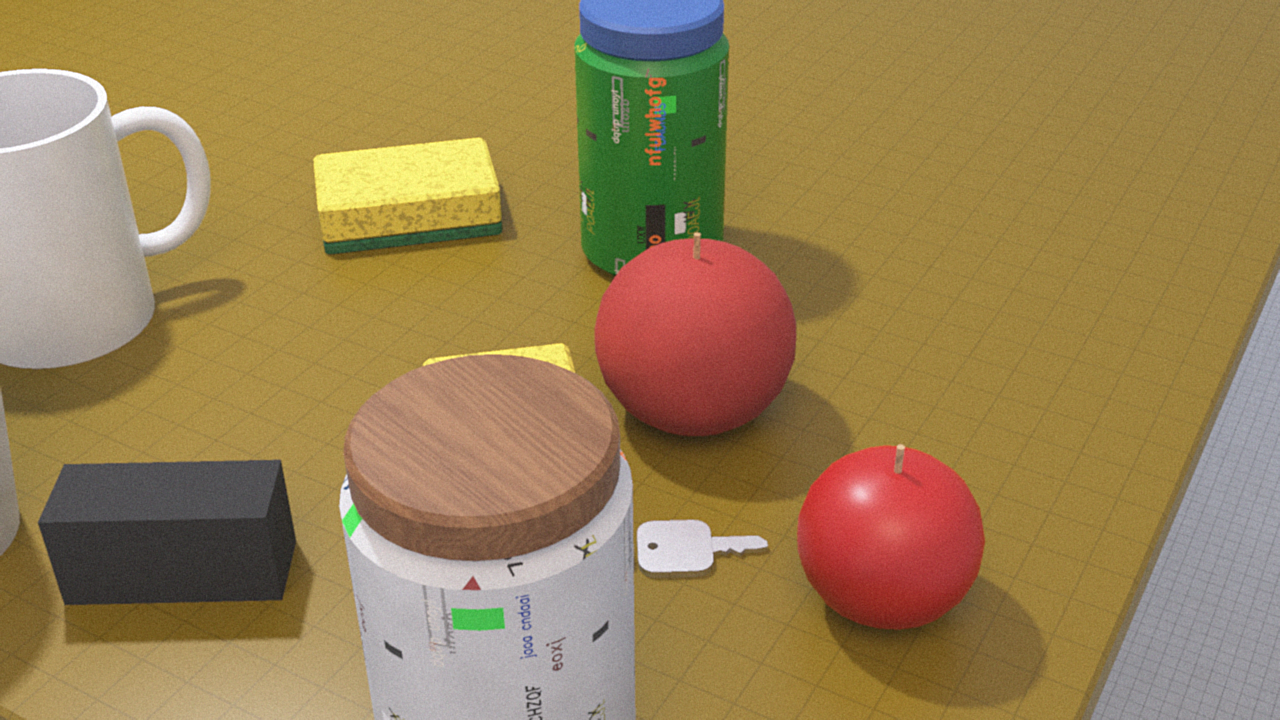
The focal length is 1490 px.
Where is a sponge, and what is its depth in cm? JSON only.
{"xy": [407, 195], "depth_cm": 70.1}
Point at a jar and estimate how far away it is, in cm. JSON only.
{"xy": [650, 125], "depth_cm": 63.2}
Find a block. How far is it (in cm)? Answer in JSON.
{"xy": [169, 532], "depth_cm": 50.1}
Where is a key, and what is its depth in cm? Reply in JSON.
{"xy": [686, 548], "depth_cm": 53.7}
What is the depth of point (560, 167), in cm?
77.7
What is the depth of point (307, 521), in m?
0.554
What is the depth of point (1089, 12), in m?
0.939
